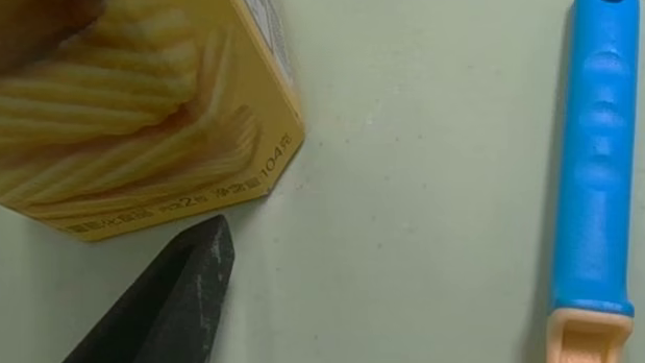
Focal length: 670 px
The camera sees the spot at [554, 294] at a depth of 0.115 m.
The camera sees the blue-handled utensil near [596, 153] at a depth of 0.124 m.
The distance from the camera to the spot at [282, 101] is 0.130 m.
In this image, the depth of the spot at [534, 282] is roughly 0.130 m.
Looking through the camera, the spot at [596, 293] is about 0.111 m away.
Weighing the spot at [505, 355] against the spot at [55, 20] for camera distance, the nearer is the spot at [55, 20].
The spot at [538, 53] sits 0.146 m from the camera.
